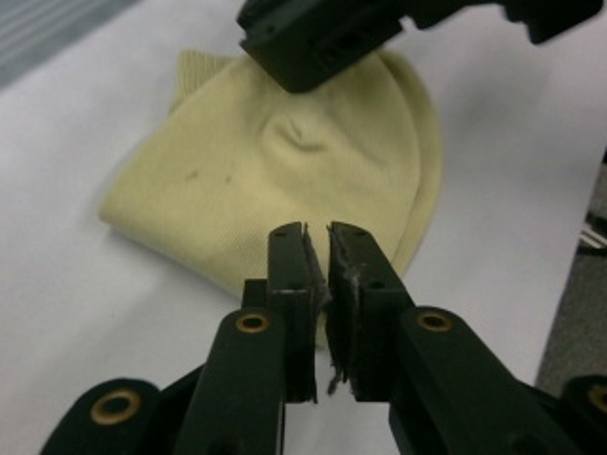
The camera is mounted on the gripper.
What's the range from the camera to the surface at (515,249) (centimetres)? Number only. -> 15.2
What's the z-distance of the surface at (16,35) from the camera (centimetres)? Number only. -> 13.9
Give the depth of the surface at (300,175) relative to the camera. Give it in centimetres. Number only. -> 11.9
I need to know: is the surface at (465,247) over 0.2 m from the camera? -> no
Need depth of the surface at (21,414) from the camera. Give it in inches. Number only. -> 3.7
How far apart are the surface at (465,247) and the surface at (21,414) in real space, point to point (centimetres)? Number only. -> 14.1
